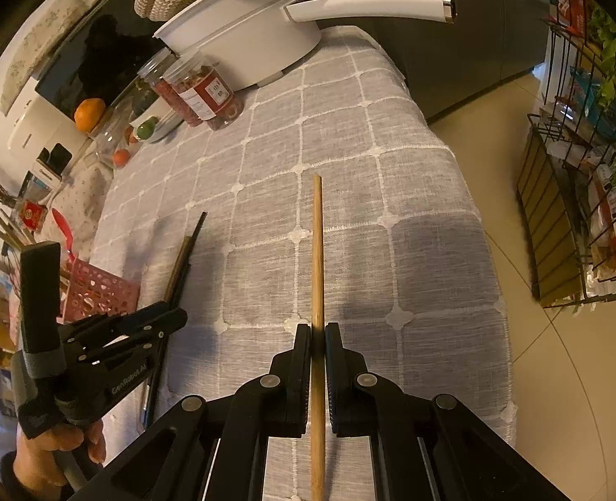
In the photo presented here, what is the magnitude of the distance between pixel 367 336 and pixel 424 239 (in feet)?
0.245

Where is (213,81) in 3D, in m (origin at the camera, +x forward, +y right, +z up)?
(0.257, -0.122, 0.217)

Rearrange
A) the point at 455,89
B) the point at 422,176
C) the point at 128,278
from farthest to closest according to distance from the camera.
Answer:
the point at 455,89 → the point at 128,278 → the point at 422,176

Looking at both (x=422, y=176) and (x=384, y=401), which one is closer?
(x=384, y=401)

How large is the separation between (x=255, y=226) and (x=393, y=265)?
0.407 feet

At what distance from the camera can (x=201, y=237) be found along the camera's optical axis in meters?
0.249

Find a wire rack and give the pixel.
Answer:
[587,182]

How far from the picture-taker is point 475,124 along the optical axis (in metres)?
0.506

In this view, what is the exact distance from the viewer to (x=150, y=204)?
32.3 cm

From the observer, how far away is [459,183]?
6.55 inches

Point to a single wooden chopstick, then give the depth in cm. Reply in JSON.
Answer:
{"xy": [316, 256], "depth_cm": 13.7}

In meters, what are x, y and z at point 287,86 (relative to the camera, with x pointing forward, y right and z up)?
(0.294, -0.030, 0.223)

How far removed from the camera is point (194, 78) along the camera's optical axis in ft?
0.789

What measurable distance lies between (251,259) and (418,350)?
0.147 metres

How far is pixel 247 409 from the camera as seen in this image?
0.205 feet

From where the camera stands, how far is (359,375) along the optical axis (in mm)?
75

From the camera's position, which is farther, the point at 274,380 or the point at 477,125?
the point at 477,125

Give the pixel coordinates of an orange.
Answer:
(90, 113)

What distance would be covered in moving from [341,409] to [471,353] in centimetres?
10.4

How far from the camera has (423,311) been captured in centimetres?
14.3

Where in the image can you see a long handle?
(386, 5)
